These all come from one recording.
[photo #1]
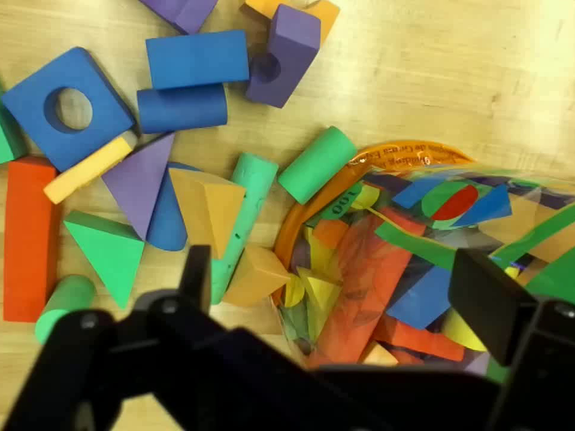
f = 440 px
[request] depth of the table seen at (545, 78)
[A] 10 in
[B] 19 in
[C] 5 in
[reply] B
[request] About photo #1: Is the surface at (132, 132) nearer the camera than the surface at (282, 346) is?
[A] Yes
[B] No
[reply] A
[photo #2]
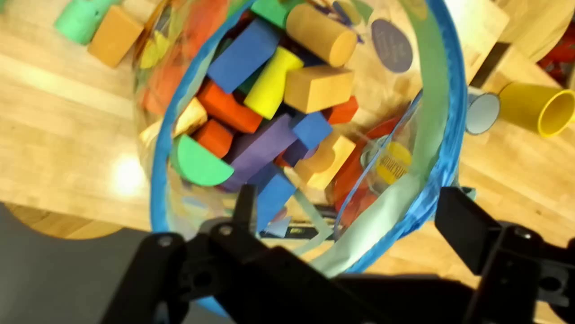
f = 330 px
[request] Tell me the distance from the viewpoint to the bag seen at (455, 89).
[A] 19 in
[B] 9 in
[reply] B
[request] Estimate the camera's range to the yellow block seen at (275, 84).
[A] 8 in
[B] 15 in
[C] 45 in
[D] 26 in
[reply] B
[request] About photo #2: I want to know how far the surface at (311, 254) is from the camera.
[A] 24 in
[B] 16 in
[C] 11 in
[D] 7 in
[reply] B
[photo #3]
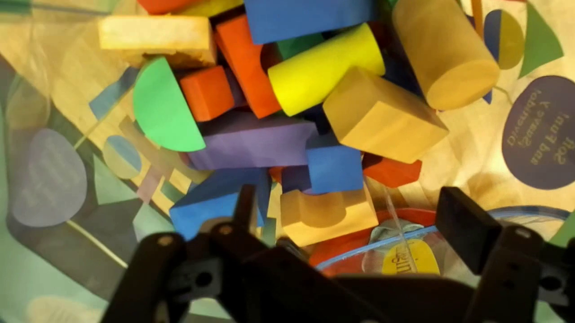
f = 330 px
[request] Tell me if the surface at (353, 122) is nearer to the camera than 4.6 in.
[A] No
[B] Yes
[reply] A
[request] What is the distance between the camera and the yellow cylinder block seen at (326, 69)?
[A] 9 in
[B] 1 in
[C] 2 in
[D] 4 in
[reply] A
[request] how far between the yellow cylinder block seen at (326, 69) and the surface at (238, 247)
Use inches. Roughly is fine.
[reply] 6 in
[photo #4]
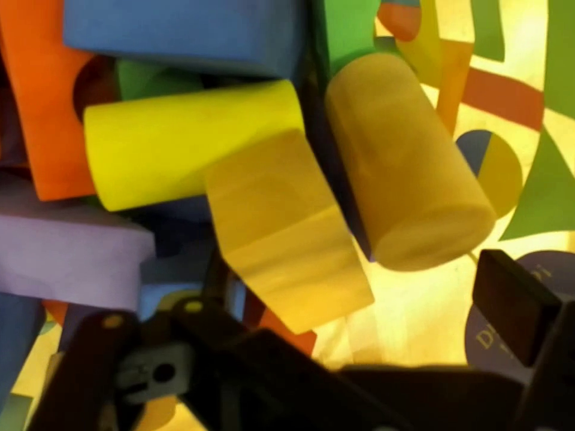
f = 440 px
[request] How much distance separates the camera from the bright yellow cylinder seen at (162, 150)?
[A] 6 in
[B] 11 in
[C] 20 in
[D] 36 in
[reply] A
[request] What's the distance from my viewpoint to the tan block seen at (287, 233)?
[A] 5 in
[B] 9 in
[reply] A
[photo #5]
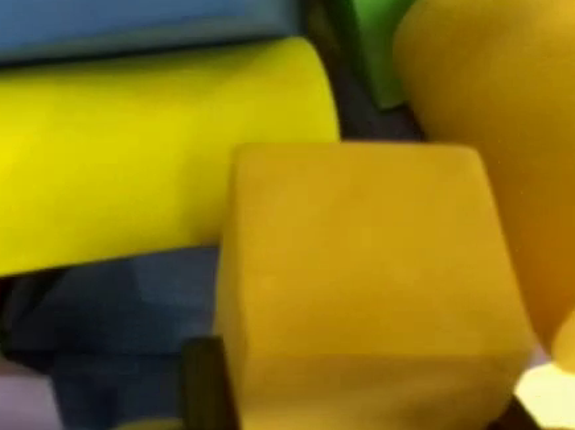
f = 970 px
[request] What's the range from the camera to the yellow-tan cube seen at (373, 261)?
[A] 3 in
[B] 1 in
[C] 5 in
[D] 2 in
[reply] C
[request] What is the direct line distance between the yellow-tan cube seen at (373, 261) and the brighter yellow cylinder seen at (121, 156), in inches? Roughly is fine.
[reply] 2 in
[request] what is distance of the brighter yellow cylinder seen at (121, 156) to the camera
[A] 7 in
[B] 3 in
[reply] A
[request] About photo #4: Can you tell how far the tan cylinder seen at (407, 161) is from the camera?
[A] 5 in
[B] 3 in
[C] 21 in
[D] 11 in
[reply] A
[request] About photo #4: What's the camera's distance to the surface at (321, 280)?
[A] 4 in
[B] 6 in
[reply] B
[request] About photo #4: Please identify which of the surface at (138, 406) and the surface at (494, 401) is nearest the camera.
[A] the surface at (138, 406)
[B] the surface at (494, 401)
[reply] B
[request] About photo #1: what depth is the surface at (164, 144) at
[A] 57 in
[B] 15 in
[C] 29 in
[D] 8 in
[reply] B
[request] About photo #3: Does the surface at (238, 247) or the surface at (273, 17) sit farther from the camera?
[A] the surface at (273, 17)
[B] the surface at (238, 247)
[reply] A
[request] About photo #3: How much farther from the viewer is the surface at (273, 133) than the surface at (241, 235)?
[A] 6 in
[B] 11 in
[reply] A
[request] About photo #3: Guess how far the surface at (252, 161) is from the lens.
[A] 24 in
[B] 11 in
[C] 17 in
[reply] B
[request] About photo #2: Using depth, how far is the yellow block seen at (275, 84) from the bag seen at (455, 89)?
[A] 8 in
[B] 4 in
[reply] A
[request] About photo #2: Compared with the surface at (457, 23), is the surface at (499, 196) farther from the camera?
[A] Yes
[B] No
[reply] A
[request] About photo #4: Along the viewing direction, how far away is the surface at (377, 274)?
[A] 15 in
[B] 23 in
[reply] A
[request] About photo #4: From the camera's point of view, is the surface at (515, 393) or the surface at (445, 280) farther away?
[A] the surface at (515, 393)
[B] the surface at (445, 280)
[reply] B
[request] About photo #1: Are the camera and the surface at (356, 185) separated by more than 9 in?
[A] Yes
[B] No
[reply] A
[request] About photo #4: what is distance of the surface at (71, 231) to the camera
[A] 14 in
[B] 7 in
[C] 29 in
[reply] B
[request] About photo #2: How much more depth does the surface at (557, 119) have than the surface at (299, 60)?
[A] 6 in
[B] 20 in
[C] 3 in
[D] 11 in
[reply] D
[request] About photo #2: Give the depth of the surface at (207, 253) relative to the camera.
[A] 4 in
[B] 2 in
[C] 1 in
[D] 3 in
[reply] A
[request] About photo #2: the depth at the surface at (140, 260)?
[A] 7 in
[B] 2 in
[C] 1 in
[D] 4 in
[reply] D
